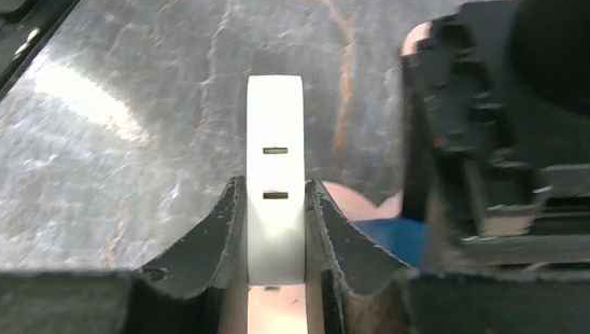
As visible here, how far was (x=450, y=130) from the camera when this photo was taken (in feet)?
0.385

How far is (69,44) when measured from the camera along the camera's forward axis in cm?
23.7

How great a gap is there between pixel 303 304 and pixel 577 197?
149 mm

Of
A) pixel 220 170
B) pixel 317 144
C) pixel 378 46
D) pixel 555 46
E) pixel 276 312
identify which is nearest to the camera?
pixel 555 46

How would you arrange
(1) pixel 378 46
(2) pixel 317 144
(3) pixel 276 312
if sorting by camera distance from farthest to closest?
(1) pixel 378 46, (2) pixel 317 144, (3) pixel 276 312

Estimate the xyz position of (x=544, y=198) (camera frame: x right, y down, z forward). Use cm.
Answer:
(5.3, 0.7, 10.1)

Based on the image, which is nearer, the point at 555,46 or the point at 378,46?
the point at 555,46

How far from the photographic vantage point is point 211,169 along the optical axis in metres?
0.254

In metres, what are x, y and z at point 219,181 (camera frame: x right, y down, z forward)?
(-0.041, 0.008, 0.254)

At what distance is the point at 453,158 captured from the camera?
0.382 feet

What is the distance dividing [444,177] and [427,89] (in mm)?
26

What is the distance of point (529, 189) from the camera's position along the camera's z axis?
0.101 m

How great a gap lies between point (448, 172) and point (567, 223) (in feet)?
0.094

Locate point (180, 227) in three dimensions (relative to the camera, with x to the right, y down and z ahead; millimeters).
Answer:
(-60, 32, 245)

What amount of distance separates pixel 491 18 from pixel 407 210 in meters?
0.087

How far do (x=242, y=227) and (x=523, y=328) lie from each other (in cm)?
7.7

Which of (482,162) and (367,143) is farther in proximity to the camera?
(367,143)

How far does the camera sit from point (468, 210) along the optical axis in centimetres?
11.4

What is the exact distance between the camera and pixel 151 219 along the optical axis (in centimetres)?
24.0

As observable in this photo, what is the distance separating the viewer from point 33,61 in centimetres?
23.0

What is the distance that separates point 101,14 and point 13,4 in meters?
0.042

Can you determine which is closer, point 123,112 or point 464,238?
point 464,238

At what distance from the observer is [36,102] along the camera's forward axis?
0.749ft
